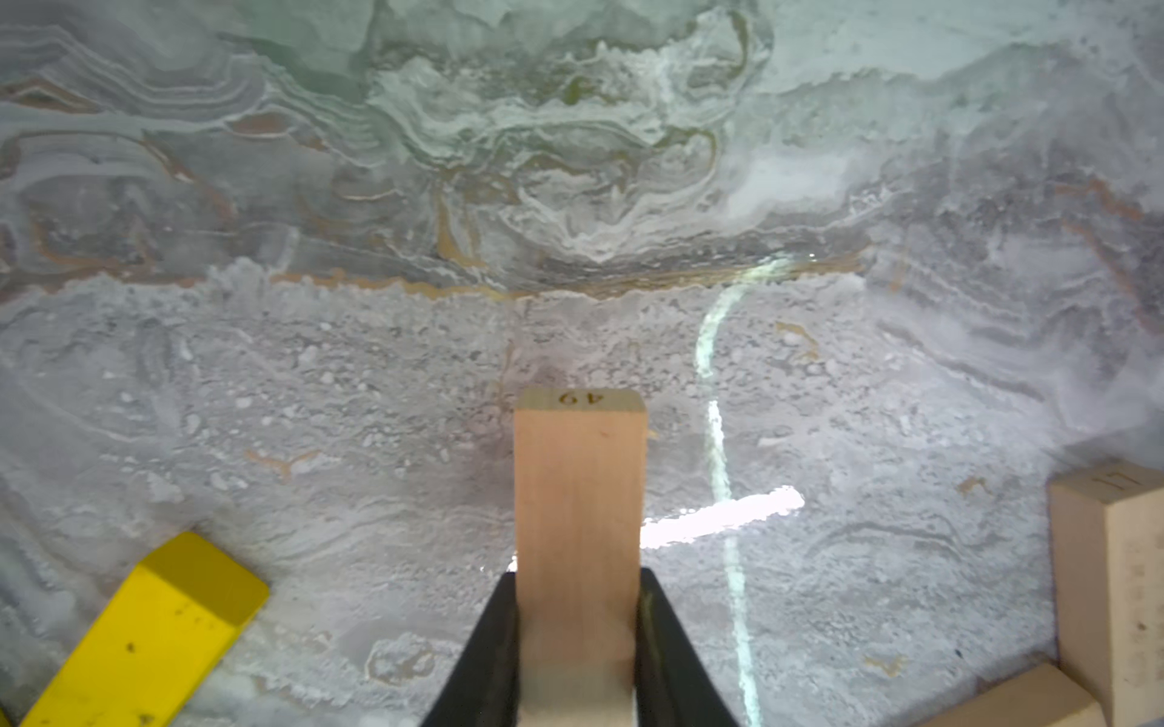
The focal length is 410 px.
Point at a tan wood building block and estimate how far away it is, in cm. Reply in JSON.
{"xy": [579, 430], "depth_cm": 7.4}
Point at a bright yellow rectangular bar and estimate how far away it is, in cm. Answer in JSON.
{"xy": [188, 599], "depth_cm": 10.5}
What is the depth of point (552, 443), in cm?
7.4
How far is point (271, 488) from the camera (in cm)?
11.7
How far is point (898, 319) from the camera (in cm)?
11.8
